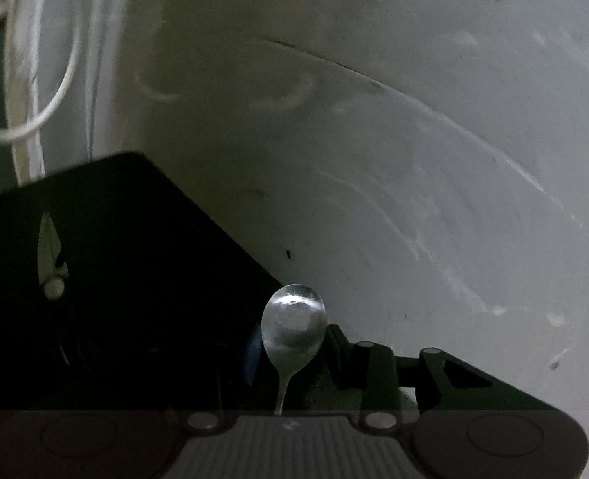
**Tell me the distance between the camera and point (229, 200).
(A) 15 inches
(B) 24 inches
(C) 9 inches**
C

**Determine whether point (447, 244) or point (200, 21) is closer to the camera.
(A) point (447, 244)
(B) point (200, 21)**
A

**Which object has the greater depth, point (351, 181) or point (398, 140)?
(A) point (398, 140)
(B) point (351, 181)**
B

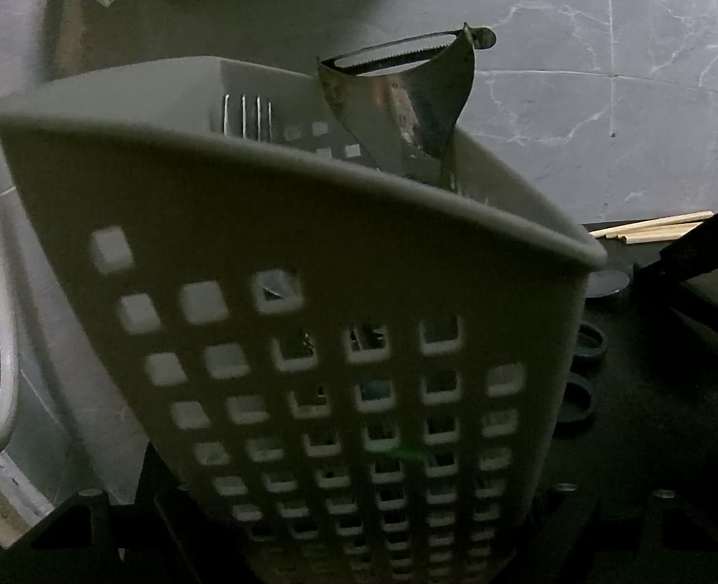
**Tell me the distance between the camera and point (31, 549). Answer in inches.**
2 inches.

**Determine whether point (17, 452) or point (110, 43) is closer to the camera.
(A) point (17, 452)
(B) point (110, 43)**
B

**Which object has the greater depth, point (258, 51) or point (541, 149)?
(A) point (258, 51)
(B) point (541, 149)**
B

